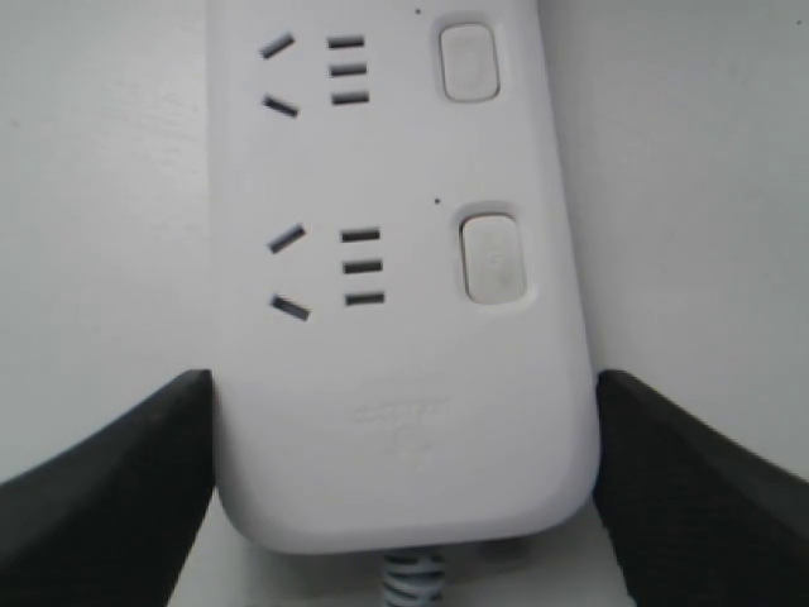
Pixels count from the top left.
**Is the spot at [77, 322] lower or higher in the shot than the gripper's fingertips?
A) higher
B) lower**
A)

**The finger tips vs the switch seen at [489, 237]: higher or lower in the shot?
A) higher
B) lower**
B)

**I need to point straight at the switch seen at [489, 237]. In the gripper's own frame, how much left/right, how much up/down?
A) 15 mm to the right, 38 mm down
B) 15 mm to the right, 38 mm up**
B)

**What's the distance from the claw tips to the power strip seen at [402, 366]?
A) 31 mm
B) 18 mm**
B)

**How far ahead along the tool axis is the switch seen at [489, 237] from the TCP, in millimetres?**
9 mm

